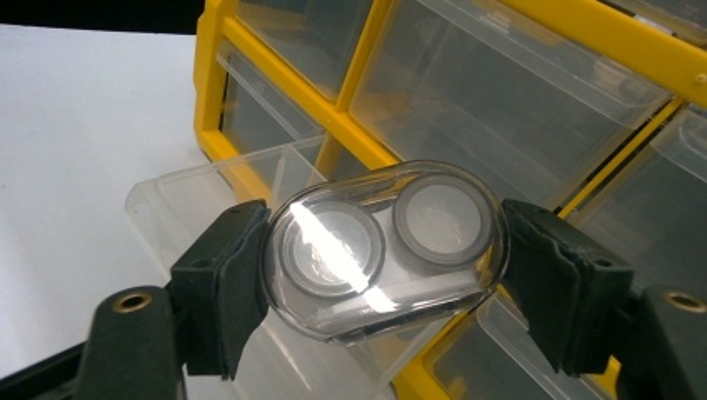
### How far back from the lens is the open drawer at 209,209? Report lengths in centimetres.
16.0 centimeters

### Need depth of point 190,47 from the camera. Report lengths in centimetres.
44.5 centimeters

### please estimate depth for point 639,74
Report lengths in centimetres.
11.2 centimeters

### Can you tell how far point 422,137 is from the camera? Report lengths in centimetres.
17.6 centimeters

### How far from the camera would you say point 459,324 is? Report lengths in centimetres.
18.6 centimeters

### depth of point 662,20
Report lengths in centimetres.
11.1 centimeters

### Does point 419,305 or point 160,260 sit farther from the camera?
Point 160,260

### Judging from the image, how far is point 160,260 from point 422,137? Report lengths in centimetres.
12.5 centimeters

